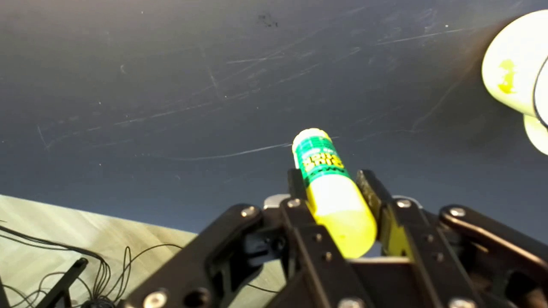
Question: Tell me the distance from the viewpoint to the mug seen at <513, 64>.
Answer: Close to 25.6 centimeters.

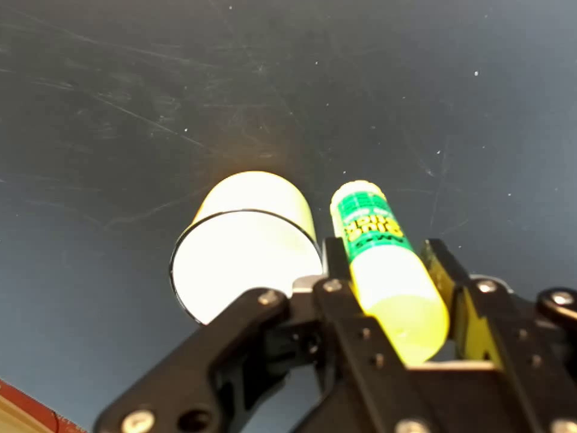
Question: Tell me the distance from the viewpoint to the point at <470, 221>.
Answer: Close to 35.0 centimeters.

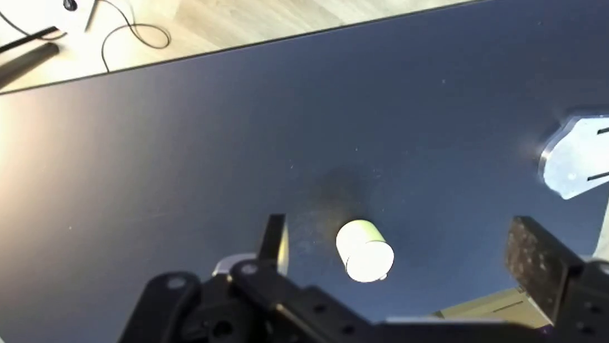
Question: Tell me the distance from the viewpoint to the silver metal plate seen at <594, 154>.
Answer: Close to 84.7 centimeters.

